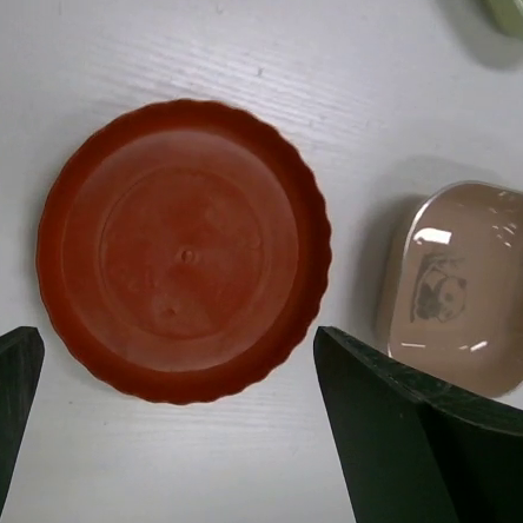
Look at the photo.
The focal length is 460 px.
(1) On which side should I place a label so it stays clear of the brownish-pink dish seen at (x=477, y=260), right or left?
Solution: left
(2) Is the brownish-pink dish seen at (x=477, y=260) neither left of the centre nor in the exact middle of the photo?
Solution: yes
